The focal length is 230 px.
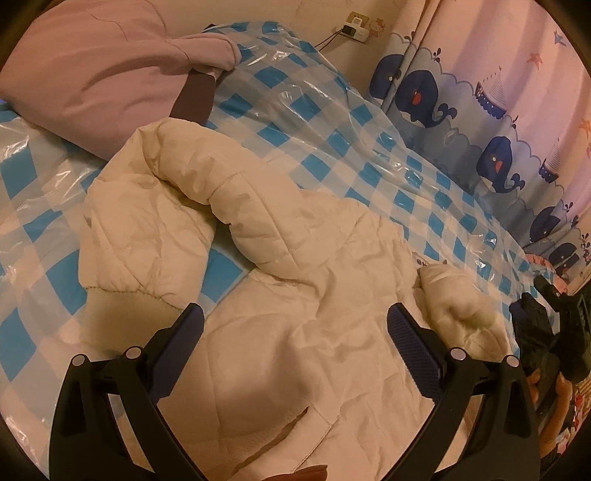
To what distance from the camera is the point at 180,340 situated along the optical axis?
8.1 cm

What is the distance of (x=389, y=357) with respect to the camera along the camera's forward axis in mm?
200

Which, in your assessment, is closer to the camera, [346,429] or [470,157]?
[346,429]

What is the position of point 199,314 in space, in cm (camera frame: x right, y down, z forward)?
(-4.7, 3.6, 10.2)

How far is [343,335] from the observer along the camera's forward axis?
7.87 inches

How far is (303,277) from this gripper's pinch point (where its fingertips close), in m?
0.09

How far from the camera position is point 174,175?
19.6 cm

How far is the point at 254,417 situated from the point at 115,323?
0.390ft

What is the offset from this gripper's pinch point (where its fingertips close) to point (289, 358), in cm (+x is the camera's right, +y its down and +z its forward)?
(-0.4, 5.5, 2.9)

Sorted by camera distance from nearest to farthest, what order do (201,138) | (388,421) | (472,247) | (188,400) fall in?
1. (188,400)
2. (388,421)
3. (201,138)
4. (472,247)

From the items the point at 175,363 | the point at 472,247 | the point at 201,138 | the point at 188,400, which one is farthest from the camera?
the point at 472,247

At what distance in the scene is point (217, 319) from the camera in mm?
169

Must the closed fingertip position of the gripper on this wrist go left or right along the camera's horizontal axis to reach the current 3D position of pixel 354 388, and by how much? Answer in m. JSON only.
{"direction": "right", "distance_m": 0.051}

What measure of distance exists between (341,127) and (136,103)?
0.42 meters

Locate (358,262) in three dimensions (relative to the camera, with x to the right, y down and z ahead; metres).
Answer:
(0.074, 0.023, 0.255)

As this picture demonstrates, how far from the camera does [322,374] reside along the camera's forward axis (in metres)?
0.16

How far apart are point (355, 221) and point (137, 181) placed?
27.2 centimetres

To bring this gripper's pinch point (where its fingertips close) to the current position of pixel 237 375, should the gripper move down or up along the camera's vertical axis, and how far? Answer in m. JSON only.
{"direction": "down", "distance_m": 0.058}

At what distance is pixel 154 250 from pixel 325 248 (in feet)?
0.54

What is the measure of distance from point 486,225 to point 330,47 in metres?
0.93

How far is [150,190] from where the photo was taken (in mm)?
188

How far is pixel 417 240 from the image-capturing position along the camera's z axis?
45.1 centimetres

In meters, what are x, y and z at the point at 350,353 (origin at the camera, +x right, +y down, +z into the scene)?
(0.052, 0.102, 0.187)

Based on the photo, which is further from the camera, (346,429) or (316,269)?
(316,269)

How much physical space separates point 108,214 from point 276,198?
152 mm

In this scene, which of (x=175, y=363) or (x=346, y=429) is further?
(x=346, y=429)

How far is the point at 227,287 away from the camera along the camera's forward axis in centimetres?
20.9
